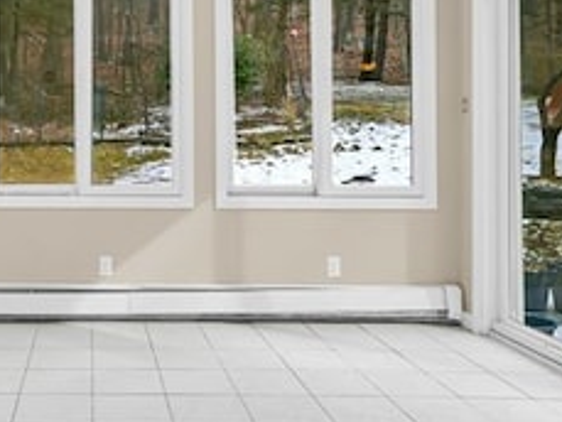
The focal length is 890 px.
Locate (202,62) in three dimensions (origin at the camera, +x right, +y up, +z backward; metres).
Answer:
(-0.49, 0.93, -5.53)

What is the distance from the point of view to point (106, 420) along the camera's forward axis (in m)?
3.66

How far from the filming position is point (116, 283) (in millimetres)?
5518

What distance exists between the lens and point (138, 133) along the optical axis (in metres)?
5.55

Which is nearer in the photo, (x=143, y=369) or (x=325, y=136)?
(x=143, y=369)

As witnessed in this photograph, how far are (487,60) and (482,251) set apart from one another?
3.68ft

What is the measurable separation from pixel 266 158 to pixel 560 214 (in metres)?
1.71

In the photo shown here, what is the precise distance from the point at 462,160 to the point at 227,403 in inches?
99.6

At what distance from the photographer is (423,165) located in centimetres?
587

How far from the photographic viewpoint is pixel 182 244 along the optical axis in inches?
220

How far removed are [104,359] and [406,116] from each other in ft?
8.31

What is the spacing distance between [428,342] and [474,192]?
36.8 inches

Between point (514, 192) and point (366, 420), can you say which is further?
point (514, 192)

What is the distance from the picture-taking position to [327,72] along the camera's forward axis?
18.9ft

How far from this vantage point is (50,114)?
5442 mm

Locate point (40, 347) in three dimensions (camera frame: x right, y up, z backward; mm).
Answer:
(-1310, -751, -4777)

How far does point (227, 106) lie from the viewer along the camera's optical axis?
5.59m

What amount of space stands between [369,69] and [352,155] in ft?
1.83

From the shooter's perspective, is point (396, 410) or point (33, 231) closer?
point (396, 410)

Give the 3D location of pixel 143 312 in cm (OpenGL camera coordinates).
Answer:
(-85, -63, -551)

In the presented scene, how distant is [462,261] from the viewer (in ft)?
19.3
